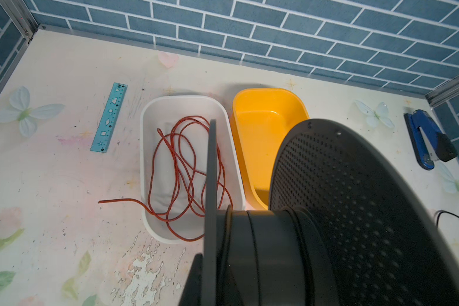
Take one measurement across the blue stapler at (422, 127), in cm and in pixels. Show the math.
Physical size ≈ 12.8 cm
Opposite edges: (414, 111), (437, 156)
Size in the image = √((437 - 414)² + (156 - 111)²) = 51 px
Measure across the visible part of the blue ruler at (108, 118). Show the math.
Physical size ≈ 15.8 cm
Opposite edges: (98, 151), (120, 83)
Size in the image = √((120 - 98)² + (151 - 83)²) = 71 px
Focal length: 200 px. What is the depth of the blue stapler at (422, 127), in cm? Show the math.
Depth = focal length · physical size / size in the image = 200 · 12.8 / 51 = 50.2 cm
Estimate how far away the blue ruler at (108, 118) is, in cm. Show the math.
Depth = focal length · physical size / size in the image = 200 · 15.8 / 71 = 44.5 cm
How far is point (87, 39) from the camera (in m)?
0.490
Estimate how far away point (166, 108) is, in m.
0.400
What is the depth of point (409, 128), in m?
0.541
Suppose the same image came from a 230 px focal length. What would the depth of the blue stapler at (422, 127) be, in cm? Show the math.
Depth = focal length · physical size / size in the image = 230 · 12.8 / 51 = 57.7 cm
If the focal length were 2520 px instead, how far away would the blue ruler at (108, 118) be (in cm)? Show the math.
Depth = focal length · physical size / size in the image = 2520 · 15.8 / 71 = 560.8 cm
